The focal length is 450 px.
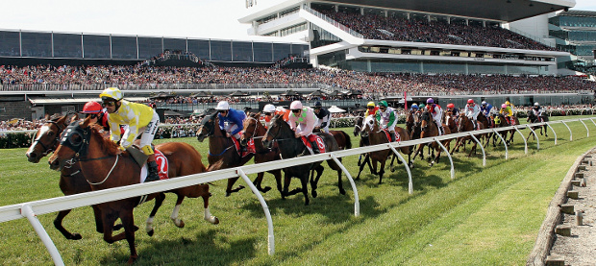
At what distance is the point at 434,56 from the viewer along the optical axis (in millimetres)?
54969

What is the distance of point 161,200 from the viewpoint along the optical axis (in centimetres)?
584

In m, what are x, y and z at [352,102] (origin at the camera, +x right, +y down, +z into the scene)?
(4.36, -2.47, 35.72)

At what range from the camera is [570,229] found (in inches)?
188

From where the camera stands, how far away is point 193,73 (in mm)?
38875

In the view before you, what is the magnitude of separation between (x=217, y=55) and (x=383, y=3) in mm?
24386

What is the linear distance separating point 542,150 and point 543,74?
2386 inches

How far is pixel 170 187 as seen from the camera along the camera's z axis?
4188mm

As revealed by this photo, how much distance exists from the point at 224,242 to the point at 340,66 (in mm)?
48726

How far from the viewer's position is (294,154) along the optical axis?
771cm

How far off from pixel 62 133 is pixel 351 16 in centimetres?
5359

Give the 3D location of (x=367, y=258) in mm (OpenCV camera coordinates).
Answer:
(698, 1261, 4457)

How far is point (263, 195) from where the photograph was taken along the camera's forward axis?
8.23 m

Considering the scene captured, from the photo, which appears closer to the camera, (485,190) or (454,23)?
(485,190)

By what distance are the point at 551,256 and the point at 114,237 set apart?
14.1ft

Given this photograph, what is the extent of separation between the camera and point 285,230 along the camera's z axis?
5.61 metres

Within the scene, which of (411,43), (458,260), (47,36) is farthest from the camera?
(411,43)

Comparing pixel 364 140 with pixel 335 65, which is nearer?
pixel 364 140

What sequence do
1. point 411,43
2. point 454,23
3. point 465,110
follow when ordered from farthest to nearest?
point 454,23, point 411,43, point 465,110

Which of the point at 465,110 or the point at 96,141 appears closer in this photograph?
the point at 96,141

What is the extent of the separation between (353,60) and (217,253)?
48.1 m

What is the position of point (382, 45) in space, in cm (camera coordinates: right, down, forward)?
(975, -1014, 5159)

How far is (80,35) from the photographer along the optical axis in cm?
3878
